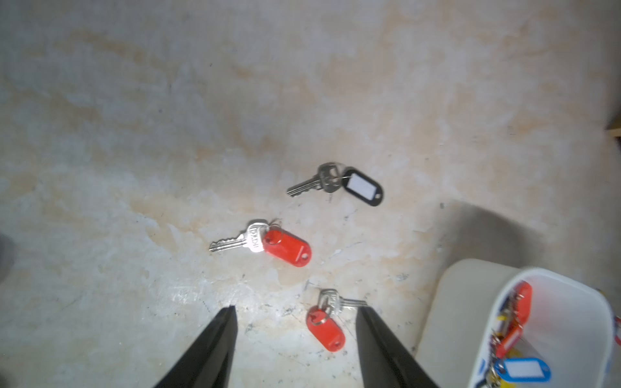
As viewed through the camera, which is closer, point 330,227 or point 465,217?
point 330,227

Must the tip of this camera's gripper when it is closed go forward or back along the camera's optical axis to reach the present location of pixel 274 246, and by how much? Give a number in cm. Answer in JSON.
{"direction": "forward", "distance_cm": 9.7}

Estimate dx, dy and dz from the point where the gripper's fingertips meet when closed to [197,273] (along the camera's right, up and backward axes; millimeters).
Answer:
(-89, -12, -88)

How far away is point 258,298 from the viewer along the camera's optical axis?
0.20 metres

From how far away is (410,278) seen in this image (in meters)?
0.23

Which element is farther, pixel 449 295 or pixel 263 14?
pixel 449 295

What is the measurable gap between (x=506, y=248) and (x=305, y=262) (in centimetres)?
24.8

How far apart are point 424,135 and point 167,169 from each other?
0.806ft

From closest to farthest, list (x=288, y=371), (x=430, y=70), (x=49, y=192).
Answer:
1. (x=49, y=192)
2. (x=288, y=371)
3. (x=430, y=70)

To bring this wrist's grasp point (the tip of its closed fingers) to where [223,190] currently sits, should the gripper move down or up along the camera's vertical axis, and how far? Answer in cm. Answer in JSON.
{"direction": "up", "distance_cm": 5.3}

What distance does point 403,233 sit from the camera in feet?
0.74

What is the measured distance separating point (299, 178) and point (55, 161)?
183 mm

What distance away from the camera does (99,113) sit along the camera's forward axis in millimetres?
163

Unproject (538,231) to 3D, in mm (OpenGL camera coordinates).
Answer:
(292, -43, -270)

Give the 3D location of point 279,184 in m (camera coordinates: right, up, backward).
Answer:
(-0.022, 0.008, -0.196)

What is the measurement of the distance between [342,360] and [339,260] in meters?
0.10

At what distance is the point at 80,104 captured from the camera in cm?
16.1

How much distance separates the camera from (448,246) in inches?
9.43

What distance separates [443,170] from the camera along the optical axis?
234 mm

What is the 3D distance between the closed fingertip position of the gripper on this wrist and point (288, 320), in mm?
124

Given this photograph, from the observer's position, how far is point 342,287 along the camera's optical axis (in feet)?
0.70

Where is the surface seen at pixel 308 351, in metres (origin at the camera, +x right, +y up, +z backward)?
(0.005, -0.142, -0.209)

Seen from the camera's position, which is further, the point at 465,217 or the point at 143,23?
the point at 465,217

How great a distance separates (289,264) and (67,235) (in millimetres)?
171

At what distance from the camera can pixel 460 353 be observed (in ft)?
0.63

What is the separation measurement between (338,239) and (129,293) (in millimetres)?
179

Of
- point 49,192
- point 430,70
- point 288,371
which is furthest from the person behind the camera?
point 430,70
